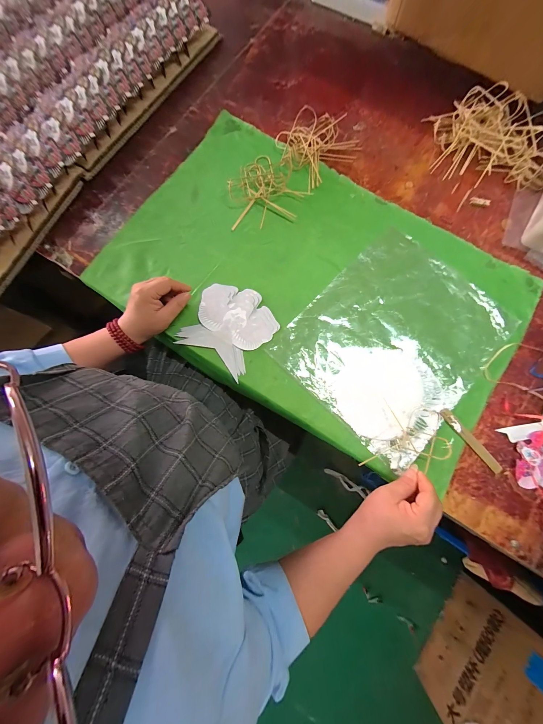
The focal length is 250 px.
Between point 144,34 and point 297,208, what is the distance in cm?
46.3

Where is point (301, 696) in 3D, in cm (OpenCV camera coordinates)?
(13.9, 157.3, 116.5)

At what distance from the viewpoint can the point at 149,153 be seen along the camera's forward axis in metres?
0.494

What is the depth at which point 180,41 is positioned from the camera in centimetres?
51.6

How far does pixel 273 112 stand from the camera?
52.6 cm

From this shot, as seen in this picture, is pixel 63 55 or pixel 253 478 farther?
pixel 63 55

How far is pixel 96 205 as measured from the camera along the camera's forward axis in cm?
47.6

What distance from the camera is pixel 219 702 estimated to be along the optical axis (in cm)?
16.3

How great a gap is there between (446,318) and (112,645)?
55.1 cm

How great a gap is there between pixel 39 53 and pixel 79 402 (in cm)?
73.4

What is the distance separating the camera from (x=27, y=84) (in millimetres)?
474

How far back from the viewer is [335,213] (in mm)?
475

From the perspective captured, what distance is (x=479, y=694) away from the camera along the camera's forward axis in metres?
0.728

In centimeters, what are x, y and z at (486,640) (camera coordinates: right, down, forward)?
(68.5, 88.7, 78.8)

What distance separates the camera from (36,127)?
0.427 m

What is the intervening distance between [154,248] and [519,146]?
718mm

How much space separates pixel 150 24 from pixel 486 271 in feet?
2.694

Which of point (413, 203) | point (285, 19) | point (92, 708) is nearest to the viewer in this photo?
point (92, 708)

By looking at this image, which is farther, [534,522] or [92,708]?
[534,522]

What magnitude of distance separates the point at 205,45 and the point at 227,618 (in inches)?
39.18

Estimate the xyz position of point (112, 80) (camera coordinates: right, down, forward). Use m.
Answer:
(-0.297, -0.526, 0.463)

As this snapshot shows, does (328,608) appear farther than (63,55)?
No

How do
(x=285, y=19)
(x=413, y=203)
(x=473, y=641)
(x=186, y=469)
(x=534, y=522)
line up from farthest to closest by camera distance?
1. (x=473, y=641)
2. (x=285, y=19)
3. (x=413, y=203)
4. (x=534, y=522)
5. (x=186, y=469)
